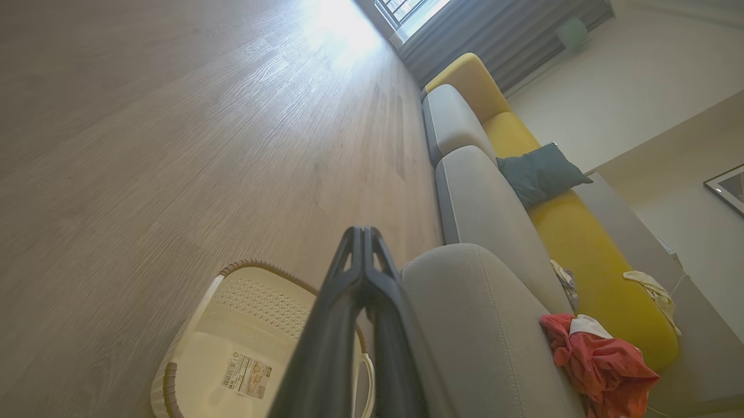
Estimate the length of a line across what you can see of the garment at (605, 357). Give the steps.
Real size ≈ 13.6 cm
Edges: (569, 380), (628, 343)
Apparent size = sqrt((628 - 569)^2 + (380 - 343)^2) = 70 px
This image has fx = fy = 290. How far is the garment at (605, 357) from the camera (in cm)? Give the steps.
Distance = focal length * real size / apparent size = 290 * 13.6 / 70 = 56.3 cm
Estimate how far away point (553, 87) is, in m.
2.91
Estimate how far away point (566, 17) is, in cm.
293.2
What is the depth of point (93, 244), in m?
0.42
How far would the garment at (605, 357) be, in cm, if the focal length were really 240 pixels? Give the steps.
Distance = focal length * real size / apparent size = 240 * 13.6 / 70 = 46.6 cm
